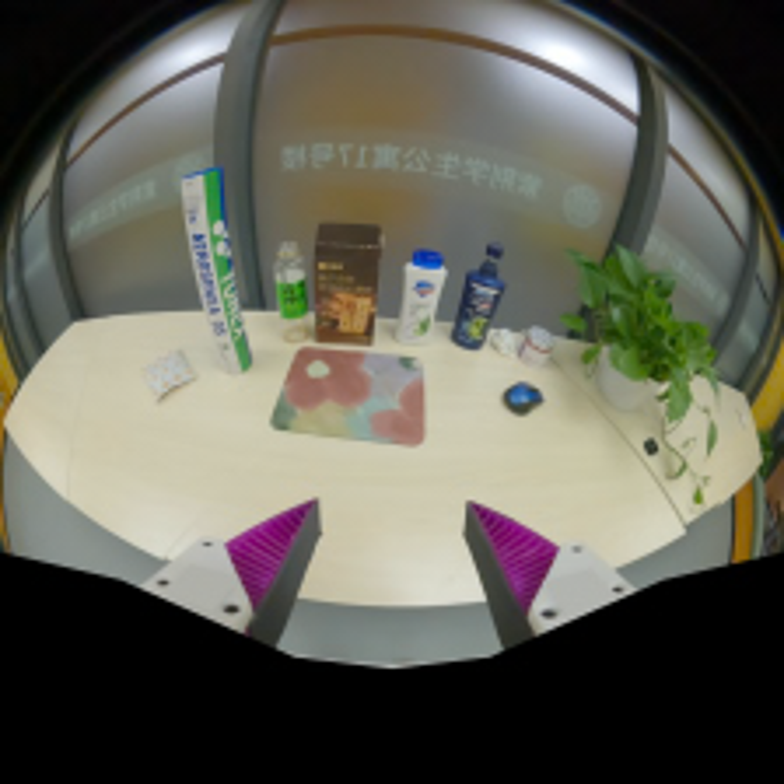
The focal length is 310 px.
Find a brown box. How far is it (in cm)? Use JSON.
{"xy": [348, 281], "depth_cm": 51.9}
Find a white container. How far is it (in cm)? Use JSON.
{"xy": [425, 288], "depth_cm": 54.7}
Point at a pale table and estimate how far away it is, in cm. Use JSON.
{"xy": [141, 439], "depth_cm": 41.2}
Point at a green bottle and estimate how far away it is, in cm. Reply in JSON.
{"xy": [292, 288], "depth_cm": 52.6}
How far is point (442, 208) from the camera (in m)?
0.601
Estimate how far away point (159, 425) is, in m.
0.440
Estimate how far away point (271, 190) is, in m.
0.557
